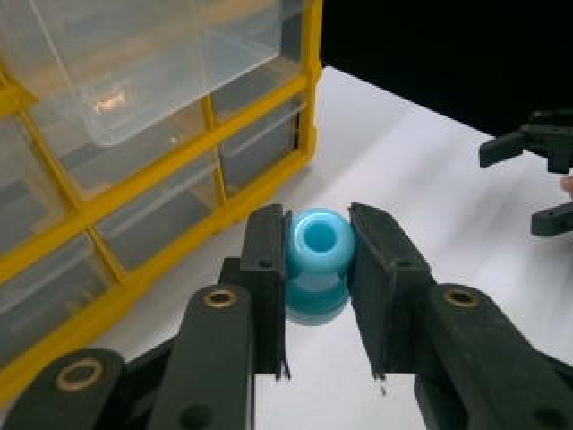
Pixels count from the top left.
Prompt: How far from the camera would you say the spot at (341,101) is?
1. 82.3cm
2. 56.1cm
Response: 2

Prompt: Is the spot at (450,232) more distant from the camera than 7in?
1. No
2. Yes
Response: 2

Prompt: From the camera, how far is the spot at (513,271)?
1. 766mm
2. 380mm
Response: 2

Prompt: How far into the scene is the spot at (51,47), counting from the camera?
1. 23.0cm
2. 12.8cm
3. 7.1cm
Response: 2

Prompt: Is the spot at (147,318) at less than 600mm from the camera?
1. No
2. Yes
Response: 2

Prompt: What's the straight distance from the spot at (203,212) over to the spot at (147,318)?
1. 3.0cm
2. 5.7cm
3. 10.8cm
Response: 3

